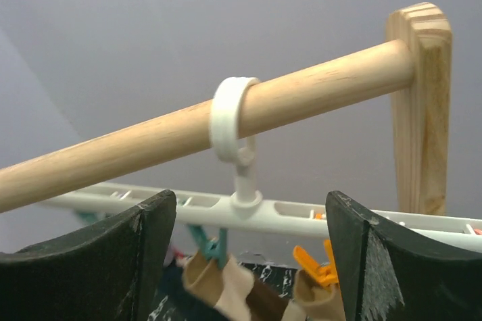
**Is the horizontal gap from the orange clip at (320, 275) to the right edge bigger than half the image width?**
no

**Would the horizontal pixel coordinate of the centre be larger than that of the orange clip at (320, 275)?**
no

